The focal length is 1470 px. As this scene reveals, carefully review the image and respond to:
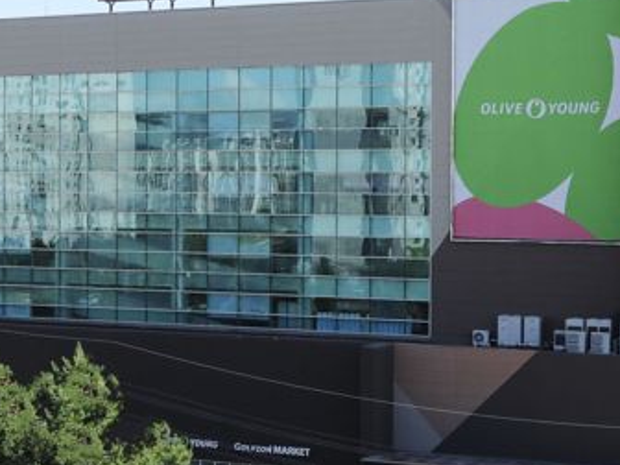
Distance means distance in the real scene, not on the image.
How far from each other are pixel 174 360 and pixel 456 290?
14301mm

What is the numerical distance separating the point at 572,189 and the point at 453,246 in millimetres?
6628

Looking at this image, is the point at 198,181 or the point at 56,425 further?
the point at 198,181

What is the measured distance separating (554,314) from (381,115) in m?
13.2

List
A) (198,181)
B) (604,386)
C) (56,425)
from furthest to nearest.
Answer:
1. (198,181)
2. (604,386)
3. (56,425)

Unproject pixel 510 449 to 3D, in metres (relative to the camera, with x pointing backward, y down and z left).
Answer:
(-66.95, 9.72, -8.99)

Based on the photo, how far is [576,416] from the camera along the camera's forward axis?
65510 mm

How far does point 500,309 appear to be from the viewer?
70.9 metres

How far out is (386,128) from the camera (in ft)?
242

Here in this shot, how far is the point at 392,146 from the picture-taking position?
7360cm

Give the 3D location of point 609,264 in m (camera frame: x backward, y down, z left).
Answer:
(-68.68, 1.48, -13.88)

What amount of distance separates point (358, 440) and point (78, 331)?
54.8 ft

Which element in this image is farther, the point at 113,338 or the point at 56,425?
the point at 113,338

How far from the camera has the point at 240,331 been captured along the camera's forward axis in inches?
3023

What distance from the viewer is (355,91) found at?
244 ft

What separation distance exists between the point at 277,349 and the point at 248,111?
44.1ft

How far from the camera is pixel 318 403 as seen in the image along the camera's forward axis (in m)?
69.7

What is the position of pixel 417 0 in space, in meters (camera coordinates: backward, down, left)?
(-72.33, -11.44, -5.34)

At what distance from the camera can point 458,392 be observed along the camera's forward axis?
67.9 meters

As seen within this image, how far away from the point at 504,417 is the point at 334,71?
776 inches

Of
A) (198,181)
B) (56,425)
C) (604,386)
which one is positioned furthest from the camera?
(198,181)

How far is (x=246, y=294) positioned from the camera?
77266 millimetres

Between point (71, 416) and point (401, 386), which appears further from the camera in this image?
point (401, 386)
